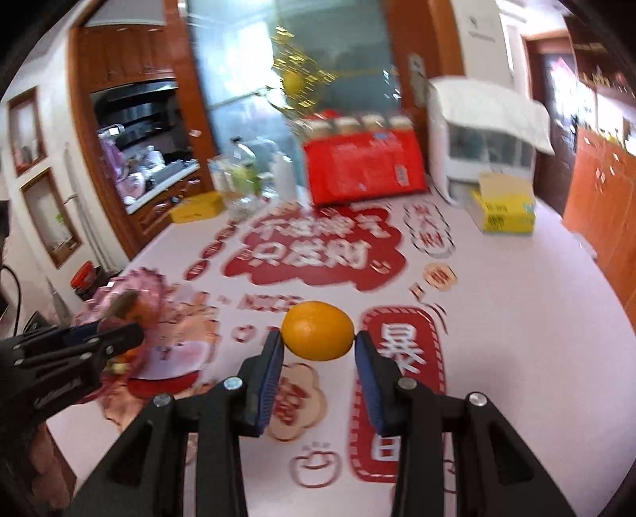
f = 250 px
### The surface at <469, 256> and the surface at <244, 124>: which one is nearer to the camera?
the surface at <469, 256>

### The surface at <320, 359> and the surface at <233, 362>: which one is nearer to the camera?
the surface at <320, 359>

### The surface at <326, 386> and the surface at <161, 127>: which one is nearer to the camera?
the surface at <326, 386>

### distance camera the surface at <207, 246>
0.512m

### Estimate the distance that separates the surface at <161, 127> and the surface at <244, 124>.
1.895m

